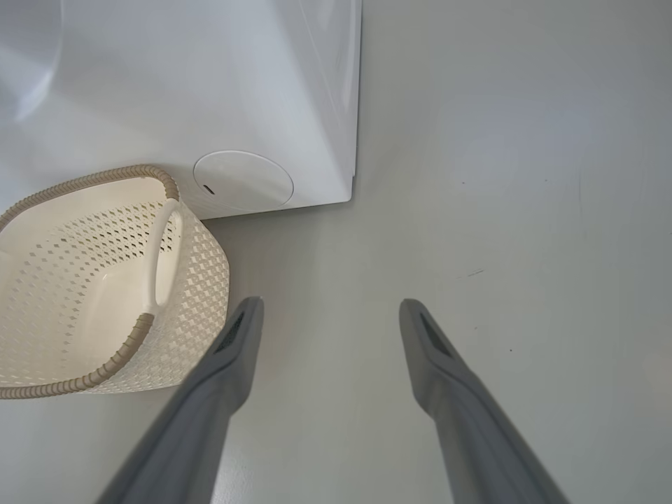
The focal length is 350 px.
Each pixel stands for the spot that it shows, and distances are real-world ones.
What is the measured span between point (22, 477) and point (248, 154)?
1.526 ft

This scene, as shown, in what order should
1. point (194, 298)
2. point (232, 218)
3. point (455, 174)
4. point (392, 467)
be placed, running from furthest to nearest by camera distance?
point (232, 218), point (455, 174), point (194, 298), point (392, 467)

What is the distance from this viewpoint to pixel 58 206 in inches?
15.28

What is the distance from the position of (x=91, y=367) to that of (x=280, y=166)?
0.353 metres

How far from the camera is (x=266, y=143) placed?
0.314 metres

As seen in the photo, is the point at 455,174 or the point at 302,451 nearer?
the point at 302,451

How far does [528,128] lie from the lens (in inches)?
15.43

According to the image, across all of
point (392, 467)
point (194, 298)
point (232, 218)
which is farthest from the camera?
point (232, 218)

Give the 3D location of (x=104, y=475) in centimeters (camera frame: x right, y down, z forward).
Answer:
(-24.5, 23.8, 34.4)

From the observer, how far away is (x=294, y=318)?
366 mm

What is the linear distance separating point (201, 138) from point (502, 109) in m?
0.345

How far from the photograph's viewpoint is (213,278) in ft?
1.205

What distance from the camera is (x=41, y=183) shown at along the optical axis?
37.6 cm

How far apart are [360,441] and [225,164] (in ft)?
0.946

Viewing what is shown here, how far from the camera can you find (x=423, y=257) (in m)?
0.356

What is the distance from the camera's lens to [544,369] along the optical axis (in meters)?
0.283

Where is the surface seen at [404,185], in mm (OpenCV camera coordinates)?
(79, -78, 404)

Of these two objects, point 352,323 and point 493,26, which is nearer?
point 352,323

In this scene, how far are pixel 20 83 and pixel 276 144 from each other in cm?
22.3

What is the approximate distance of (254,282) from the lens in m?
0.402

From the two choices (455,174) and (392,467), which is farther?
(455,174)

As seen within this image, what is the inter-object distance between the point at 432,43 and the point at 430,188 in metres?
0.263

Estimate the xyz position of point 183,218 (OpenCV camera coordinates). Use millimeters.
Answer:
(-146, -32, 322)
